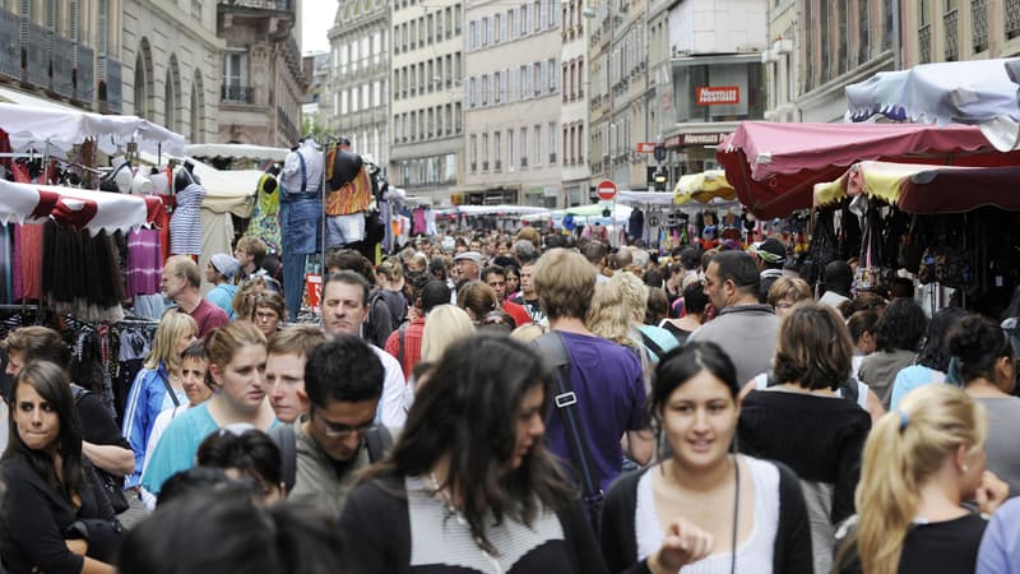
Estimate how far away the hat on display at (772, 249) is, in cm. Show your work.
Endpoints: (754, 250), (786, 250)
Real size: about 34.7 cm
Apparent size = 786 - 754 = 32 px
Focal length: about 1720 px
Distance from the camera = focal length * real size / apparent size = 1720 * 34.7 / 32 = 1865.1 cm
